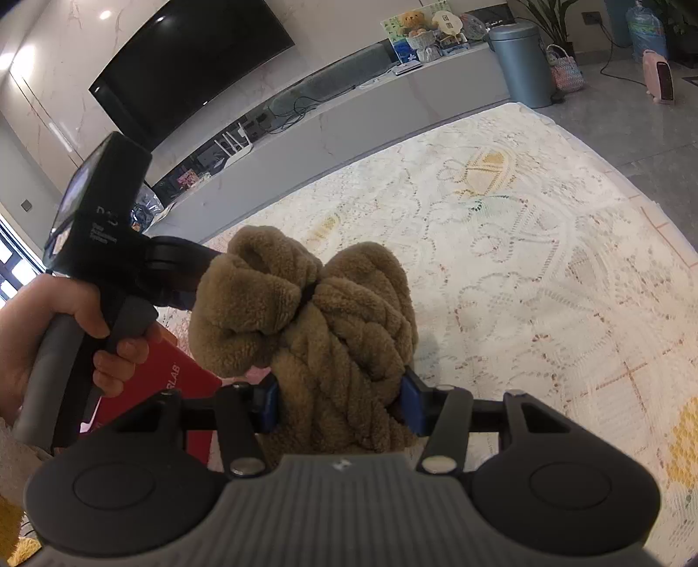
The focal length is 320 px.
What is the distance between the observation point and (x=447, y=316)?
232 mm

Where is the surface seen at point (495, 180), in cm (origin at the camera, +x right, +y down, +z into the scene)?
(15.8, -11.9, 30.3)

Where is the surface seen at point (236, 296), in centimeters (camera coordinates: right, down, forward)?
(-3.5, 0.1, 10.1)

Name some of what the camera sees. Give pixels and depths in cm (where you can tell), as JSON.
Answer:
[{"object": "red box", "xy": [162, 384]}, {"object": "brown plush toy", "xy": [306, 327]}, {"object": "dark television", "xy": [192, 61], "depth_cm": 129.0}]

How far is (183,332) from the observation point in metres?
0.421

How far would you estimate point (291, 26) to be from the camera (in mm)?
1274

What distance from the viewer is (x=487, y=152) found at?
1.119 ft

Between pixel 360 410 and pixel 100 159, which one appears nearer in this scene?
pixel 360 410

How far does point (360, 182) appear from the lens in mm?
441

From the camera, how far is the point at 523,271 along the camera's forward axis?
220mm

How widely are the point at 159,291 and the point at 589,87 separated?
1904 millimetres

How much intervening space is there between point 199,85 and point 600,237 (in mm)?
1916

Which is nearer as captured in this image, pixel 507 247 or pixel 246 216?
pixel 507 247

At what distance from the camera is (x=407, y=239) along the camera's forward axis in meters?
0.311

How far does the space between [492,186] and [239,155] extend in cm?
167.2

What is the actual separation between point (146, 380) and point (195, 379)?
58 mm

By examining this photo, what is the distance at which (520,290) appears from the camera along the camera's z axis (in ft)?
0.698

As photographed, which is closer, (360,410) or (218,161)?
(360,410)
